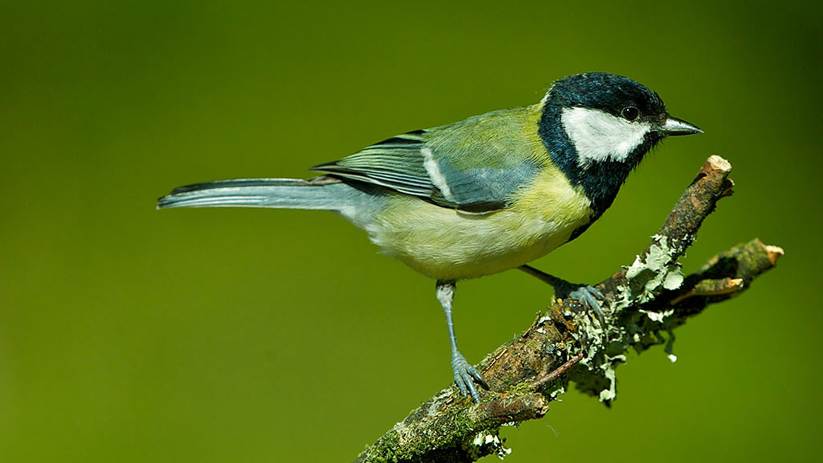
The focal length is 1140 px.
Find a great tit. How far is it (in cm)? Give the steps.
Position in the image: (479, 188)
Edges: (158, 206), (695, 133)
Span in pixels = √((695 − 158)² + (206 − 133)²) = 542 px
Actual span ≈ 13.5 cm
Depth = focal length × actual span ÷ span in pixels = 1140 × 13.5 ÷ 542 = 28.4 cm
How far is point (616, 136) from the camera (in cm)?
28.2
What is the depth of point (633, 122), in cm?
28.3
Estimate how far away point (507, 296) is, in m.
0.330
